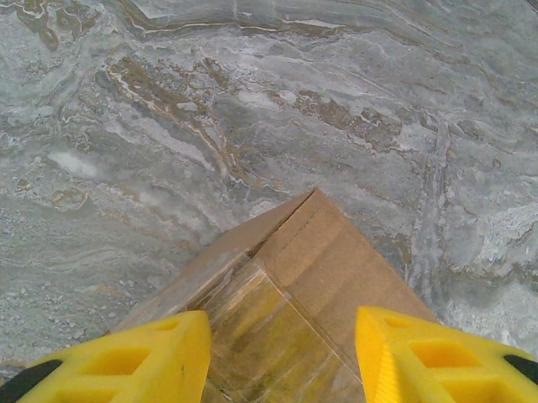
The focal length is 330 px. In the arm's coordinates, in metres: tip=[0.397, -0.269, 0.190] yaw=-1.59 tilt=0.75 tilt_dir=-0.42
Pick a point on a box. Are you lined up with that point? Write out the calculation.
Box: at (281, 285)
Spot straight below the gripper: (270, 323)
Gap right in the image: about 0.004 m
Gap up in the image: about 0.011 m
Image right, in the arm's axes = (cos(yaw), sin(yaw)) = (cos(-1.59), sin(-1.59)) = (-0.019, -1.000)
Image up, in the arm's axes = (-sin(yaw), cos(yaw)) = (1.000, -0.019)
Move = gap right * image right + gap up * image up = 0.004 * (-0.019, -1.000) + 0.011 * (1.000, -0.019) = (0.011, -0.004) m
New position = tip + move = (0.397, -0.269) + (0.011, -0.004) = (0.408, -0.273) m
Distance to move = sqrt(0.011^2 + (-0.004)^2) = 0.012 m
Lined up (within 0.02 m)? 0.012 < 0.02, so yes
